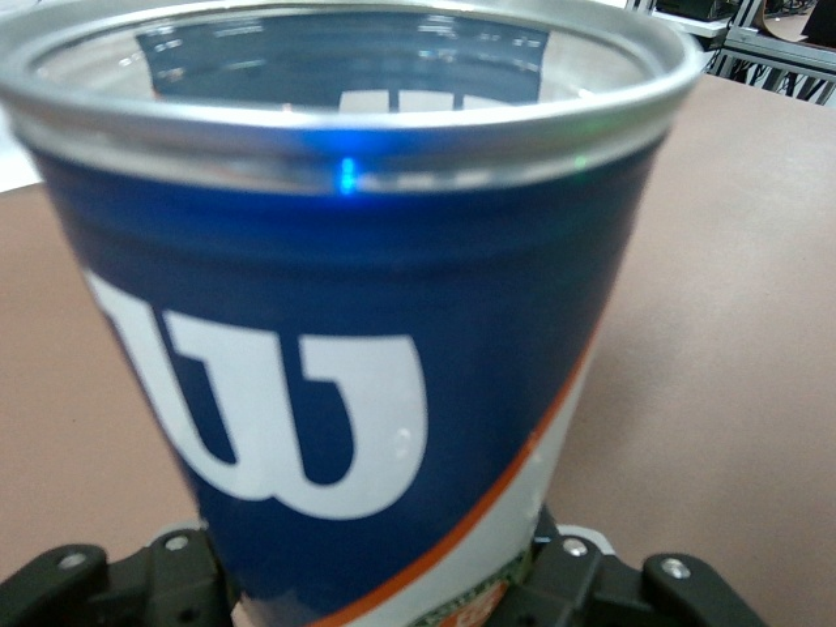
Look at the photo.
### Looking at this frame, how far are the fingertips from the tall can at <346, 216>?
13.1 cm

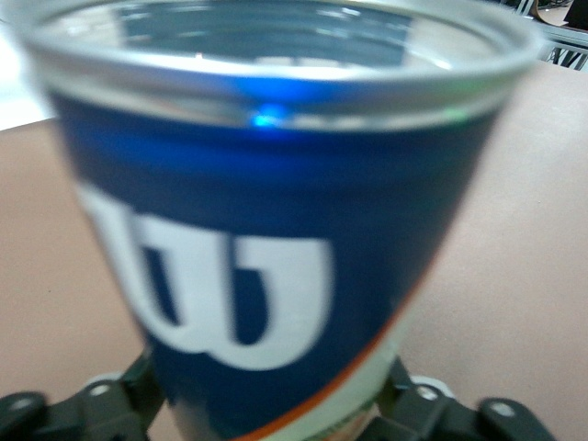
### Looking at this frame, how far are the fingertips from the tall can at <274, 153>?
9.3 cm

